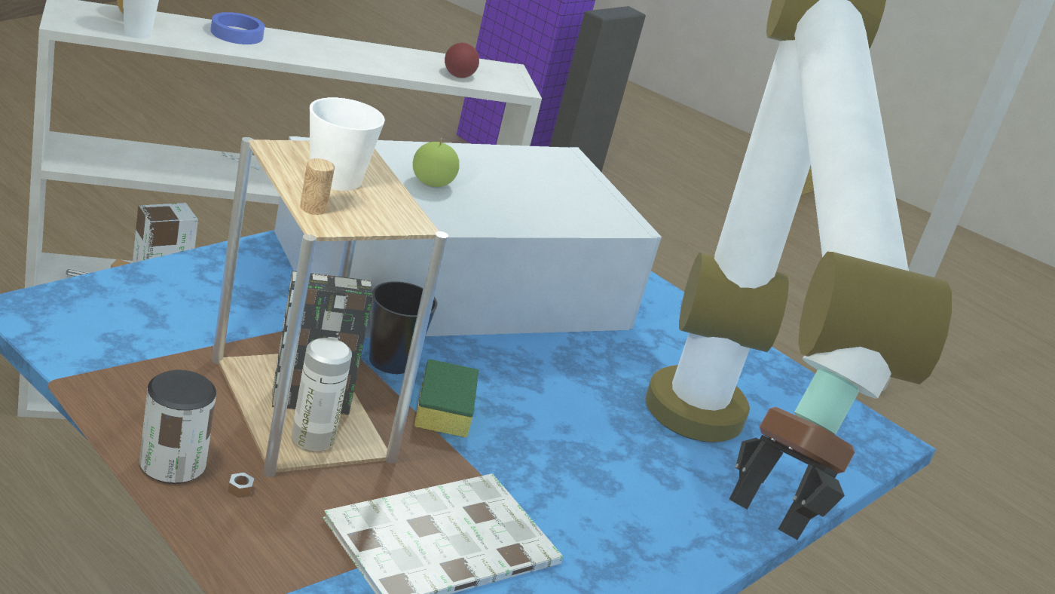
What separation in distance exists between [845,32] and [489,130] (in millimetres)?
2830

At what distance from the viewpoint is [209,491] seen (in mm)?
1519

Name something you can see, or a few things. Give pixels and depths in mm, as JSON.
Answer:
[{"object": "cup", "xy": [393, 325], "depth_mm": 1758}]

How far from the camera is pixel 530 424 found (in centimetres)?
178.0

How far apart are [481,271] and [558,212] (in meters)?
0.170

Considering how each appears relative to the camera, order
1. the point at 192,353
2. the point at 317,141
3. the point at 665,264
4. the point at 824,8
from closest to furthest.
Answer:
the point at 317,141 < the point at 824,8 < the point at 192,353 < the point at 665,264

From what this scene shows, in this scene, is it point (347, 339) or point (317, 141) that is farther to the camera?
point (347, 339)

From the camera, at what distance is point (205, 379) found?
4.958 feet

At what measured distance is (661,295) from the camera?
7.159ft

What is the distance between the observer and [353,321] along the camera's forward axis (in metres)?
1.625

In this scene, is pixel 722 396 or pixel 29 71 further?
pixel 29 71

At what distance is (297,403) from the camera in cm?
159.9

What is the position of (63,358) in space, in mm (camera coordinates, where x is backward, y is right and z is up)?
(-1670, -574, -76)

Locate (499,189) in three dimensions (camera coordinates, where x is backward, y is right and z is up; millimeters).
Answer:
(-2001, -41, 159)

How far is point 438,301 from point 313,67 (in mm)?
769

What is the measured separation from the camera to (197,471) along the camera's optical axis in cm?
152.1

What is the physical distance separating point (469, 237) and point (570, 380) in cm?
24.8

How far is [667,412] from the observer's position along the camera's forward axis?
183.6cm
